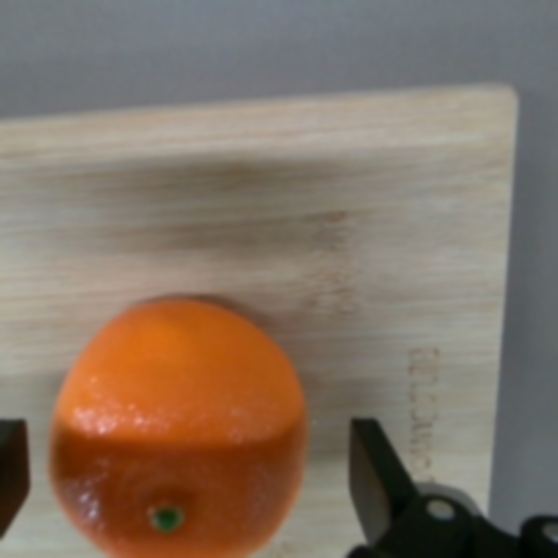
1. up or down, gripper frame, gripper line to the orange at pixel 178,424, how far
up: 1.6 centimetres
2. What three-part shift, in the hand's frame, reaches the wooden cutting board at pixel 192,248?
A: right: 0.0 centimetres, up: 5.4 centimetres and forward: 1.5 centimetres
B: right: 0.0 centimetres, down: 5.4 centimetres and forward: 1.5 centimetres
A: right: 0.0 centimetres, up: 5.4 centimetres and forward: 1.5 centimetres
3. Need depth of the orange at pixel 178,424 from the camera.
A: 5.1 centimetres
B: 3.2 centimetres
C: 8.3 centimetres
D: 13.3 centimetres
D: 13.3 centimetres
